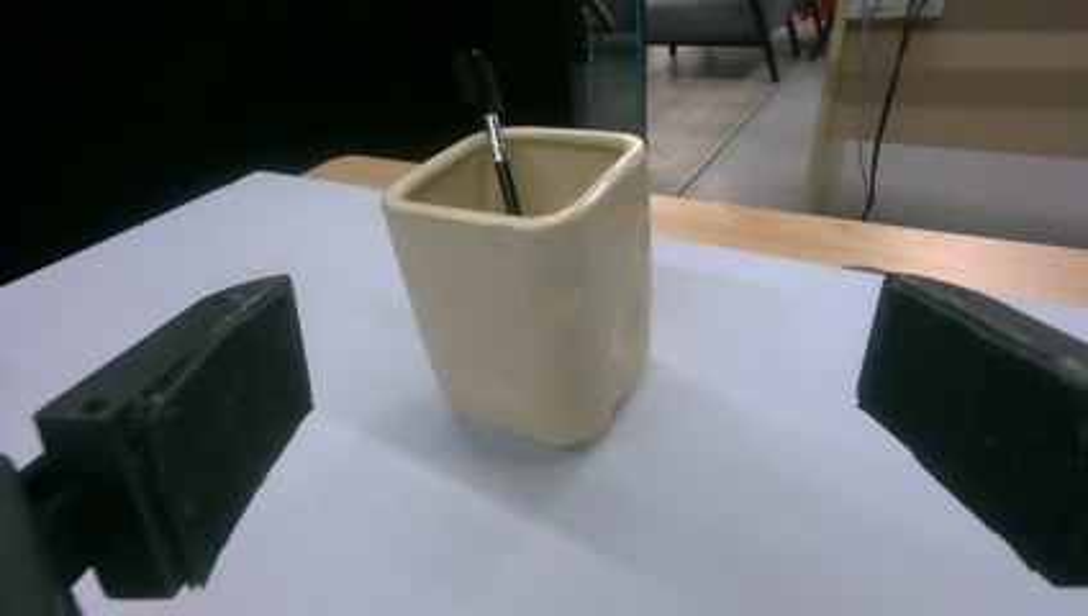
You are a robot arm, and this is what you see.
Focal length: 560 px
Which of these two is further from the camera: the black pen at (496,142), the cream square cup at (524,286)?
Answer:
black pen
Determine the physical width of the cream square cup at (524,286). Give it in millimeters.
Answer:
97
